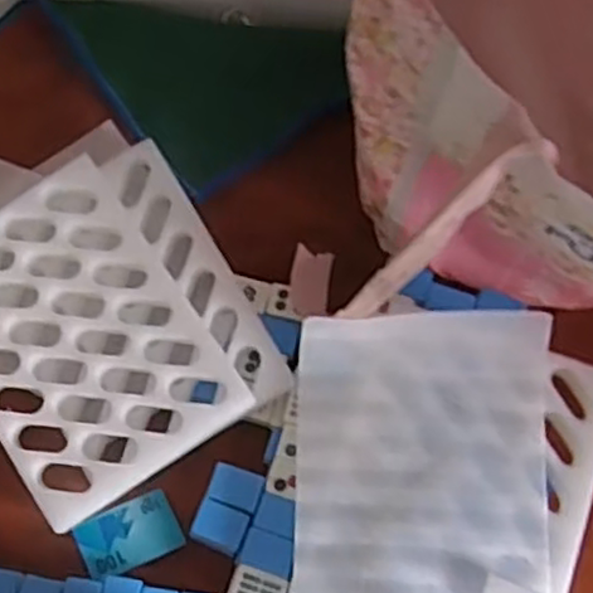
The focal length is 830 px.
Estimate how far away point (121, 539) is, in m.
0.72
